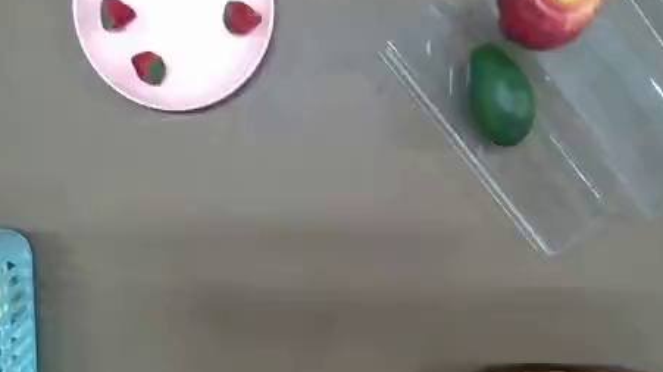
depth to the green fruit located at (500, 90) - 52cm.
the green fruit located at (500, 90) actual length - 10cm.
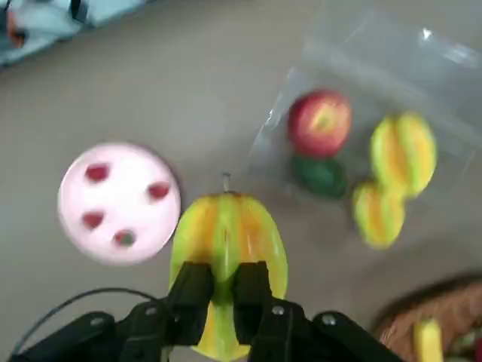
depth to the green fruit located at (324, 176) - 41cm.
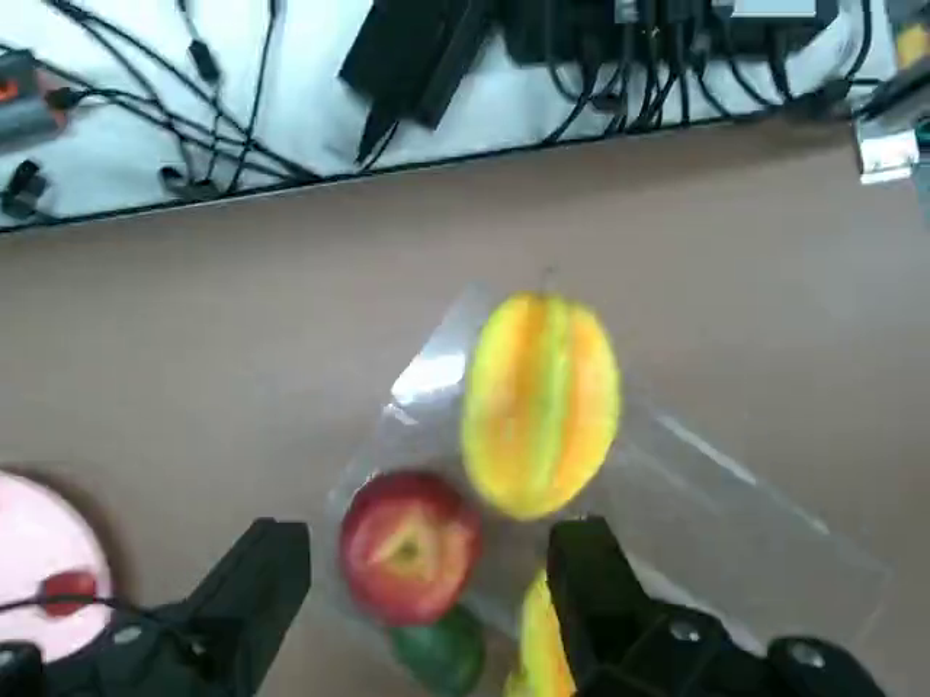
depth to the green fruit - 35cm.
